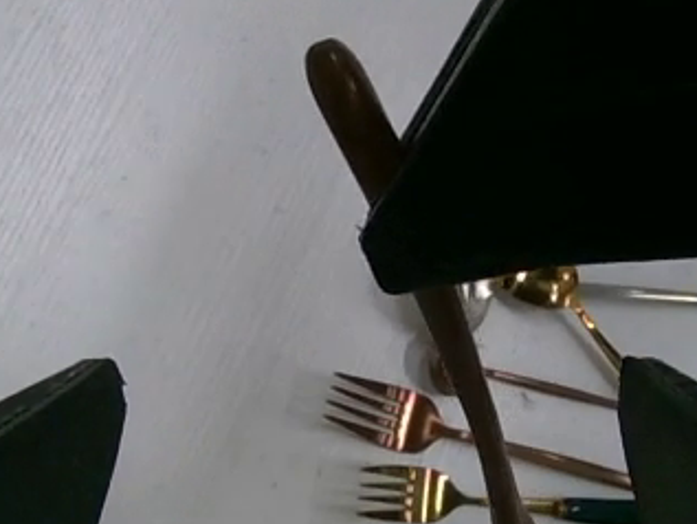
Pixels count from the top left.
nearer item, the point at x=513, y=384 vs the point at x=159, y=430: the point at x=159, y=430
depth reading for the point at x=71, y=388: 5.1 in
the point at x=544, y=428 camera distance: 15.5 in
the point at x=205, y=379 camera range: 13.5 in
the point at x=399, y=412 camera distance: 14.5 in
sensor-to-point at x=403, y=322 distance: 14.9 in
Distance (the point at x=513, y=384, the point at x=205, y=379): 5.6 in
the point at x=403, y=322 to the point at x=399, y=412 straight line: 1.6 in
